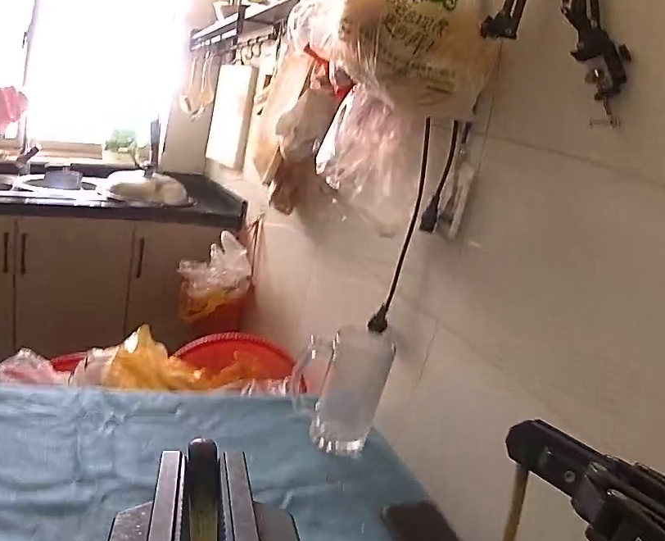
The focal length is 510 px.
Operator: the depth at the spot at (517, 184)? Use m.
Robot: 0.683
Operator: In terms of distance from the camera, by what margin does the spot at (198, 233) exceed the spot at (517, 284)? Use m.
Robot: 0.889
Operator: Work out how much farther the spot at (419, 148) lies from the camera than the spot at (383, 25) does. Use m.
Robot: 0.203
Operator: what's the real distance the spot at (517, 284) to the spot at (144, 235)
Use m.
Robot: 1.172
